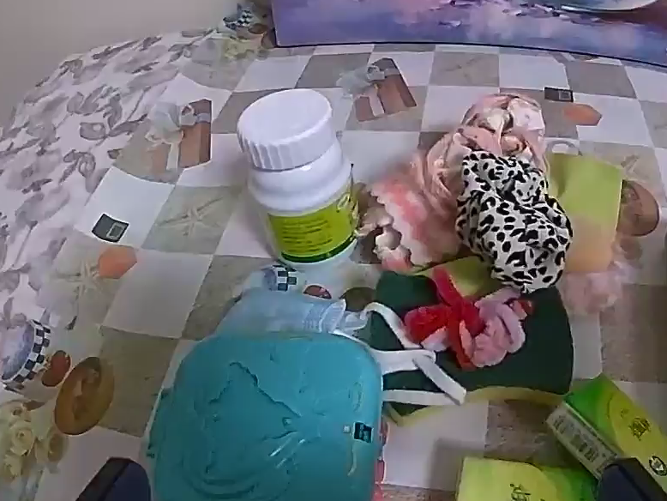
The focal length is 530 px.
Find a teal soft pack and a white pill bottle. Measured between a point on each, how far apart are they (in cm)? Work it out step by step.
Teal soft pack: at (261, 448), depth ≈ 17.2 cm
White pill bottle: at (299, 169), depth ≈ 26.1 cm
Offset across the image ≈ 11.9 cm
Depth offset = 26.1 - 17.2 = 8.9 cm
Distance = √(offset across the image² + depth offset²) = √(11.9² + 8.9²) = 14.9 cm
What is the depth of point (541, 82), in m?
0.416
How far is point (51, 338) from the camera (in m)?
0.312
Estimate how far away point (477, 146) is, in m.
0.287
